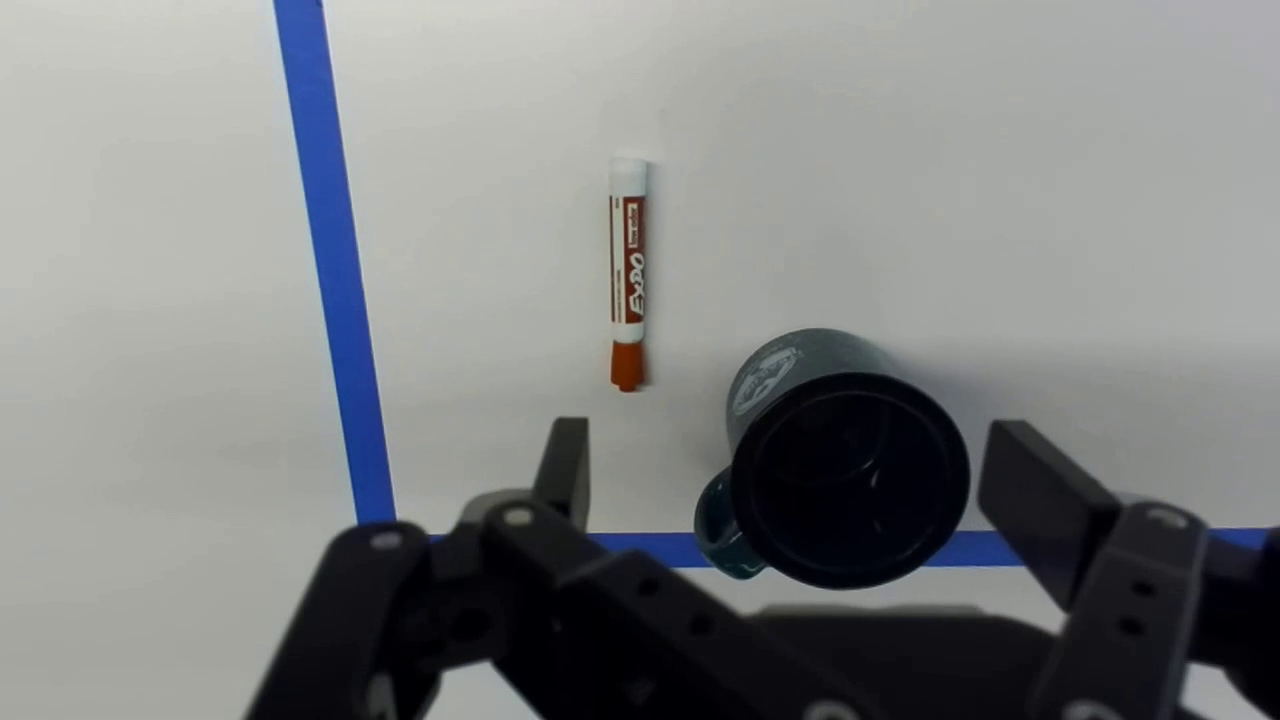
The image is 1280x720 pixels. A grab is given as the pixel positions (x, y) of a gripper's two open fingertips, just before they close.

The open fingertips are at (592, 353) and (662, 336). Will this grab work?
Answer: No

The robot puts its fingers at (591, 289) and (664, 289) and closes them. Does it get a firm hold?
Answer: Yes

